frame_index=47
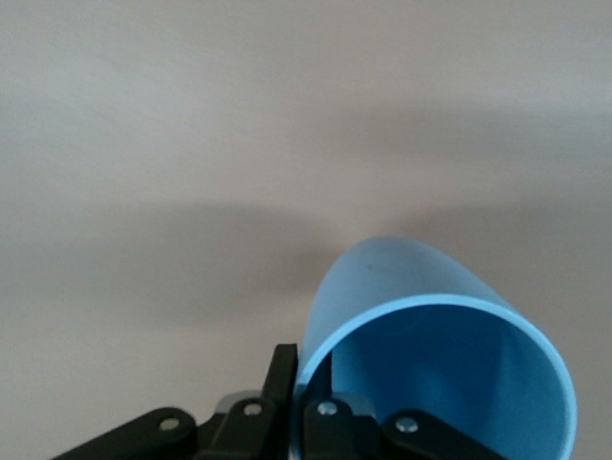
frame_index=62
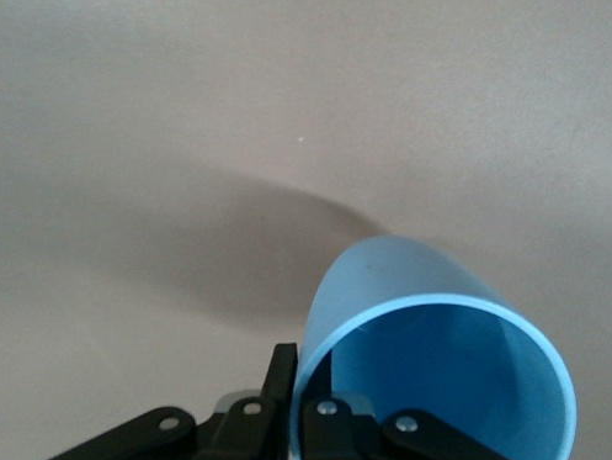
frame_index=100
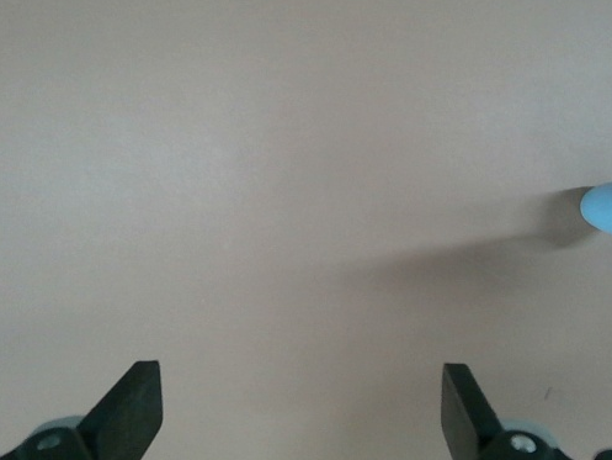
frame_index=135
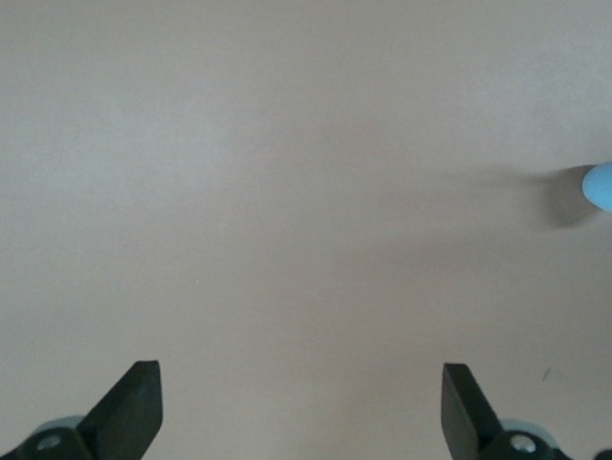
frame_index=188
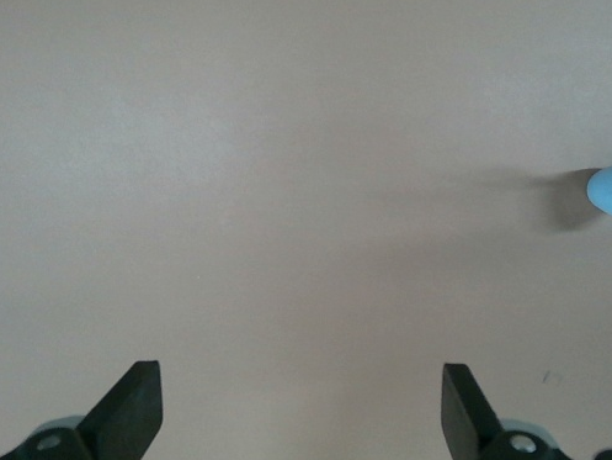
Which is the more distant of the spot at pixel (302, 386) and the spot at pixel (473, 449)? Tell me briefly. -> Probably the spot at pixel (302, 386).
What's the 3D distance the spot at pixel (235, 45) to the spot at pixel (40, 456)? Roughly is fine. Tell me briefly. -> Looks like 57 cm.
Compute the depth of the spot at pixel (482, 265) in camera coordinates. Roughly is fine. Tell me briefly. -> Approximately 63 cm.
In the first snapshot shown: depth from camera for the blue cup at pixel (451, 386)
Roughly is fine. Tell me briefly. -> Approximately 19 cm.
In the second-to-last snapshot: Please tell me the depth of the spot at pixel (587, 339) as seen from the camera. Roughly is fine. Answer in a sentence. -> That's 64 cm.
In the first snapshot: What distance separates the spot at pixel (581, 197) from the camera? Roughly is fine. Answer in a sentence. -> Its depth is about 28 cm.
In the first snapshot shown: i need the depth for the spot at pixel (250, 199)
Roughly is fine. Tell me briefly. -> Roughly 28 cm from the viewpoint.
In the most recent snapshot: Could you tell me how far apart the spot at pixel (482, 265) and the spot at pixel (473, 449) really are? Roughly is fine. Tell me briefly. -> Approximately 55 cm.
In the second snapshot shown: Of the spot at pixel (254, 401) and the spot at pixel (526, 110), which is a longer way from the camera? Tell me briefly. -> the spot at pixel (526, 110)
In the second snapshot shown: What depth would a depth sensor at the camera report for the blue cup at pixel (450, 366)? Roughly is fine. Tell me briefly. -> Somewhere near 19 cm.
